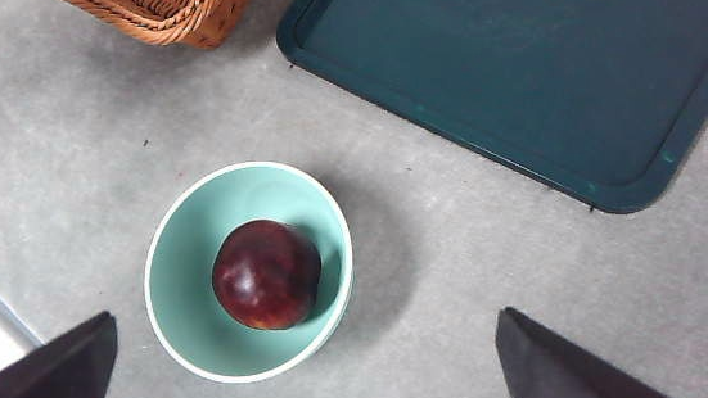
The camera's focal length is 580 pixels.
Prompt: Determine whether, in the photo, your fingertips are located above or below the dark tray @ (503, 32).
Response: below

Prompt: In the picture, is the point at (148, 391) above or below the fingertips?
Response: below

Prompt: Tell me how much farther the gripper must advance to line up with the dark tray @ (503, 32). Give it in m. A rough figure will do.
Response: 0.27 metres

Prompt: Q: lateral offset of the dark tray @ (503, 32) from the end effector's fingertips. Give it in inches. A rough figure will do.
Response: 5 inches right

